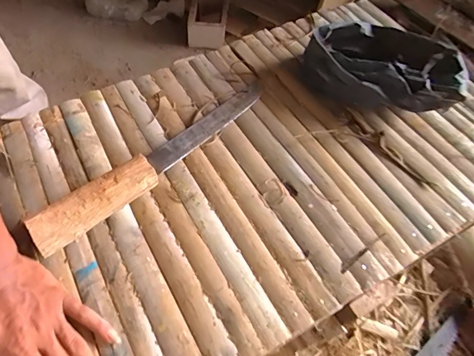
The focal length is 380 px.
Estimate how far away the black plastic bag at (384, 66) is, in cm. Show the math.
Edge pixels: (302, 55), (466, 89)
Real size parallel to the image plane ≈ 24.3 cm
Apparent size = √((466 − 302)² + (89 − 55)²) = 167 px
Depth = focal length × real size ÷ apparent size = 380 × 24.3 ÷ 167 = 55.3 cm
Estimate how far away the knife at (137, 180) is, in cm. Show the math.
Edge pixels: (17, 245), (258, 99)
Real size parallel to the image plane ≈ 35.5 cm
Apparent size = √((258 − 17)² + (245 − 99)²) = 282 px
Depth = focal length × real size ÷ apparent size = 380 × 35.5 ÷ 282 = 47.8 cm
